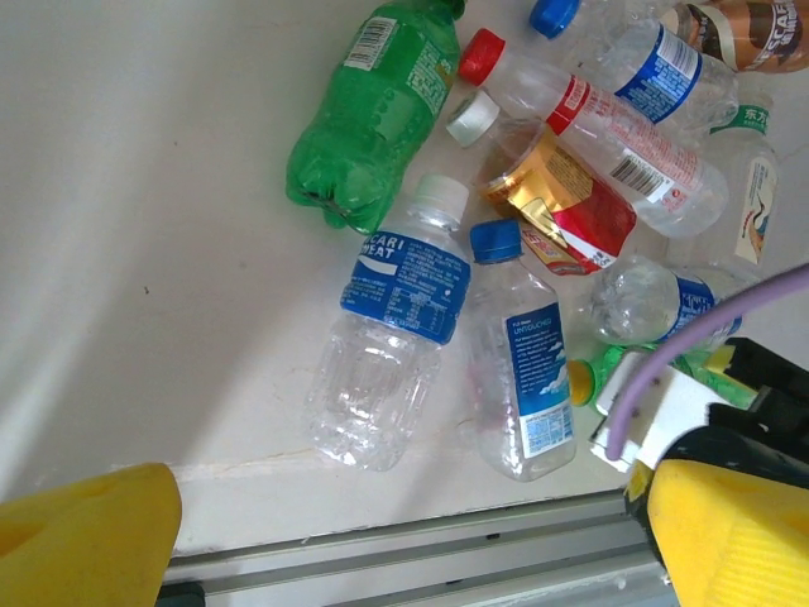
**Question:** Would moving the white-capped bottle seen at (406,291) rightward in the camera view bring it horizontally closer to the yellow cap seen at (583,380)?
Options: yes | no
**Answer:** yes

**Question:** If this photo were flipped top to bottom, would the yellow cap seen at (583,380) appear to the right or left of the white-capped bottle seen at (406,291)?
Options: left | right
**Answer:** right

**Question:** Plotting raw top-origin pixel (x, y) centers on a standard y-up chart, which point sits nearer the chart's bottom, the yellow cap seen at (583,380) or the green bottle seen at (392,81)?
Options: the green bottle | the yellow cap
**Answer:** the green bottle

